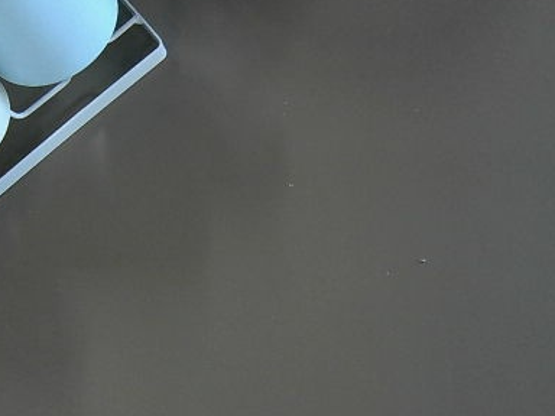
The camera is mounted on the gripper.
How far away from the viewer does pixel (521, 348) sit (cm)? 38.0 cm.
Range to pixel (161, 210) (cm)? 40.9 cm.
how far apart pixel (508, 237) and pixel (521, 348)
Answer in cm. 6.4 cm.
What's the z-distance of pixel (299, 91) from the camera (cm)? 42.1 cm.
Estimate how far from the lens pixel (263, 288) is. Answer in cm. 39.6 cm.
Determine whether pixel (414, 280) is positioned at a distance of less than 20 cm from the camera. No.
